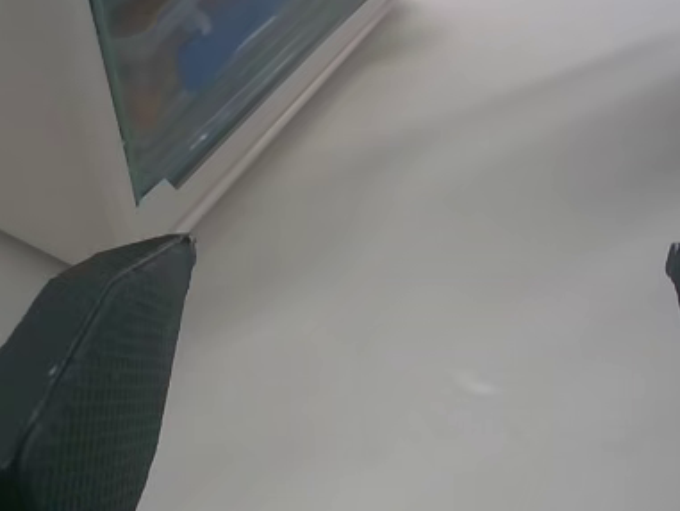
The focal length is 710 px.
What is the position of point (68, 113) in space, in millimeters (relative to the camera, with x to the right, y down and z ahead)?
(-82, -43, 215)

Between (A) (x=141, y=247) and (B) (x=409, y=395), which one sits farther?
(B) (x=409, y=395)

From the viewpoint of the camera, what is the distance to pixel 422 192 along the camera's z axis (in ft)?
1.187

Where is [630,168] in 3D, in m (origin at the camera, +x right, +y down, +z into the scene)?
(0.159, -0.048, 0.374)

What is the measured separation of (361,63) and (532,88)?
0.106 m

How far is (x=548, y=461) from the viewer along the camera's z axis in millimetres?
272

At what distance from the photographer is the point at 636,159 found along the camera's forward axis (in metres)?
0.379

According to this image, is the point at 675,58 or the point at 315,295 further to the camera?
the point at 675,58

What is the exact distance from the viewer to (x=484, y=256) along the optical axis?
0.334 meters

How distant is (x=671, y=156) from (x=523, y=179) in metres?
0.091

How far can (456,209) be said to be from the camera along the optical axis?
1.162 feet

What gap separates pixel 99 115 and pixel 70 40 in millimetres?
29

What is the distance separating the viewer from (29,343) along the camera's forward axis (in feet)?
0.227

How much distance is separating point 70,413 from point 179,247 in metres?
0.036

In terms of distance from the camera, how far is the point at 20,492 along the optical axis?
0.060 metres

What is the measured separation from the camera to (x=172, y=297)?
95mm

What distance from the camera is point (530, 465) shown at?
27.1 centimetres

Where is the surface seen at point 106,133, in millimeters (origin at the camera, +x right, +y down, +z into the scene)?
(-74, -39, 225)

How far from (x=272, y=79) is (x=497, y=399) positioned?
0.171m

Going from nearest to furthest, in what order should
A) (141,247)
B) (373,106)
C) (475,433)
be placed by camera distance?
1. (141,247)
2. (475,433)
3. (373,106)

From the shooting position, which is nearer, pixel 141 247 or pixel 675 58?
pixel 141 247

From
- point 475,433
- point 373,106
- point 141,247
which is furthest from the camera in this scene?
point 373,106

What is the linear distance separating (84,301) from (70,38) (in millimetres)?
144
